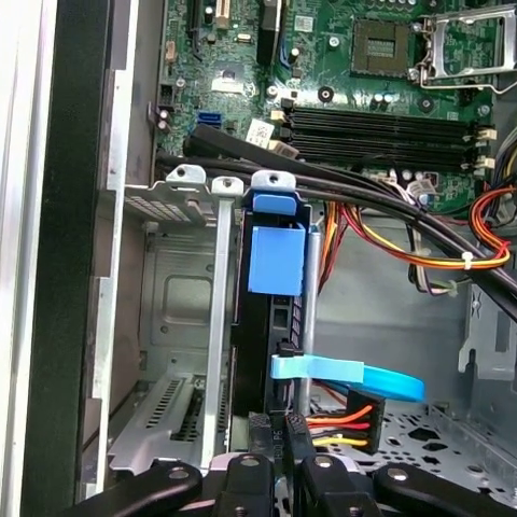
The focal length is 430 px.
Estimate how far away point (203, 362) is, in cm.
31.8
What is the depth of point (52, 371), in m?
0.147
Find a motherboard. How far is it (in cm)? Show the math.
Location: (310, 80)
Edge pixels: (158, 102), (491, 105)
Span in pixels = sqrt((491 - 158)^2 + (105 - 102)^2) = 333 px
Physical span ≈ 24.4 cm
Distance = focal length * physical span / span in pixels = 430 * 24.4 / 333 = 31.5 cm
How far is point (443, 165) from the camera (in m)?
0.306
